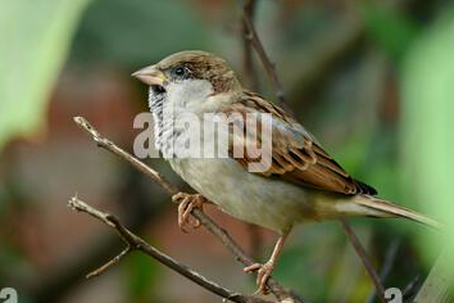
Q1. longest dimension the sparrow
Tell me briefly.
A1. Around 15.8 centimeters, longest side.

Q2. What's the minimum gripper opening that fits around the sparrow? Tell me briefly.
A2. Approximately 7.1 centimeters.

